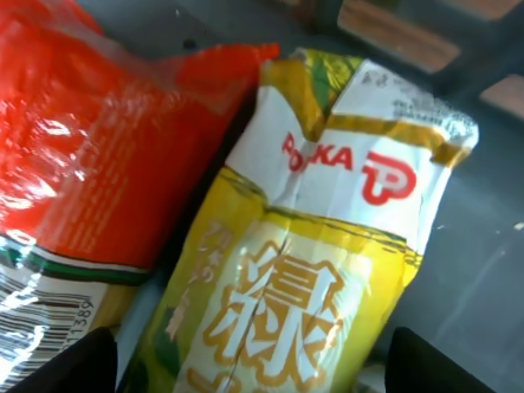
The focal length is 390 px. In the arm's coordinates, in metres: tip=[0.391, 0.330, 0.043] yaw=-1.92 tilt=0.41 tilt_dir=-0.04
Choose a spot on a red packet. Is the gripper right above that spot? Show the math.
Red packet: at (19, 154)
Spot straight below the gripper: (241, 349)
Offset right in the image ~ -0.047 m
Offset up in the image ~ 0.047 m
Image right, in the arm's axes = (cos(yaw), sin(yaw)) = (cos(-1.92), sin(-1.92)) = (-0.342, -0.940)
Image up, in the arm's axes = (-sin(yaw), cos(yaw)) = (0.940, -0.342)
Move = offset right * image right + offset up * image up = -0.047 * (-0.342, -0.940) + 0.047 * (0.940, -0.342) = (0.060, 0.028) m
New position = tip + move = (0.391, 0.330) + (0.060, 0.028) = (0.451, 0.358) m
Distance to move = sqrt(0.060**2 + 0.028**2) = 0.066 m
Lined up (within 0.02 m)? 0.066 >= 0.02, so no
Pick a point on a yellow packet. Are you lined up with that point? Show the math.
Yellow packet: at (303, 296)
Spot straight below the gripper: (241, 349)
Offset right in the image ~ 0.013 m
Offset up in the image ~ 0.022 m
Image right, in the arm's axes = (cos(yaw), sin(yaw)) = (cos(-1.92), sin(-1.92)) = (-0.342, -0.940)
Image up, in the arm's axes = (-sin(yaw), cos(yaw)) = (0.940, -0.342)
Move = offset right * image right + offset up * image up = 0.013 * (-0.342, -0.940) + 0.022 * (0.940, -0.342) = (0.016, -0.020) m
New position = tip + move = (0.391, 0.330) + (0.016, -0.020) = (0.407, 0.310) m
Distance to move = sqrt(0.016**2 + (-0.020)**2) = 0.026 m
Lined up (within 0.02 m)? 0.026 >= 0.02, so no
